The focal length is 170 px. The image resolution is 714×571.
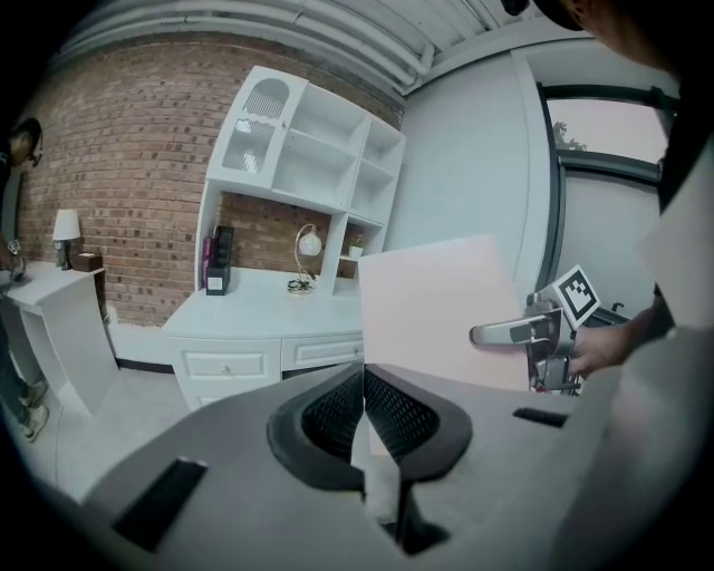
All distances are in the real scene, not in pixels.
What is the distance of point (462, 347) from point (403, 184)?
49.98 inches

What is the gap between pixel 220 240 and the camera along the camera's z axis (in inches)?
30.08

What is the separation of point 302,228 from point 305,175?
33.8 centimetres

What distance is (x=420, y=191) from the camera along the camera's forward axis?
1.018 m

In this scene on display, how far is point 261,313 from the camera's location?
0.605m

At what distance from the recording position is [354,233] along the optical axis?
3.911 ft

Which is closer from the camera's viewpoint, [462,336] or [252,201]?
[462,336]

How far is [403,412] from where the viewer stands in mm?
65

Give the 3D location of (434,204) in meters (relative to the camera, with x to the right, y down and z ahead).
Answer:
(0.475, -0.485, 0.930)

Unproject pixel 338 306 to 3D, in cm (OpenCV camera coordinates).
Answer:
(-10.0, 12.3, 88.6)

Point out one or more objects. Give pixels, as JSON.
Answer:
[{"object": "pink book", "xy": [440, 307]}]

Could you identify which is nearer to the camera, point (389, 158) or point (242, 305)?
point (242, 305)

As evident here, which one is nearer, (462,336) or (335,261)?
(462,336)

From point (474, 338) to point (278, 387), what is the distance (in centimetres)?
22.9

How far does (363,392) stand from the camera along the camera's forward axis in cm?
9.7

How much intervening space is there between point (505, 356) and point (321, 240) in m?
1.166

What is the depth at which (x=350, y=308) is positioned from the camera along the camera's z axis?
89.4 cm

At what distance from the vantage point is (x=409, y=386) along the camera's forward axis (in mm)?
70
